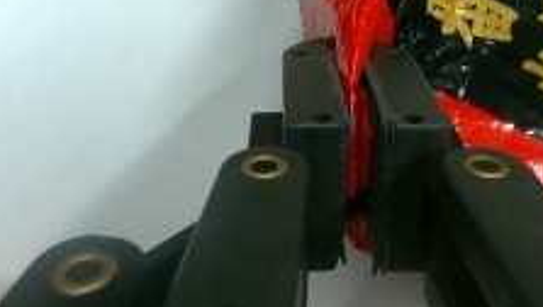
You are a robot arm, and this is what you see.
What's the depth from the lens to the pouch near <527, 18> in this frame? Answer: 12.9 cm
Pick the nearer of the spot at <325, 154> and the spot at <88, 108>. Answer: the spot at <325, 154>
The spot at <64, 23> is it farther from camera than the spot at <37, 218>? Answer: yes
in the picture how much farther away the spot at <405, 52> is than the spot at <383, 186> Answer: 2.2 cm
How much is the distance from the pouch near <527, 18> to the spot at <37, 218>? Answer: 12.9 cm
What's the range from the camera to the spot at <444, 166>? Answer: 7.2 cm
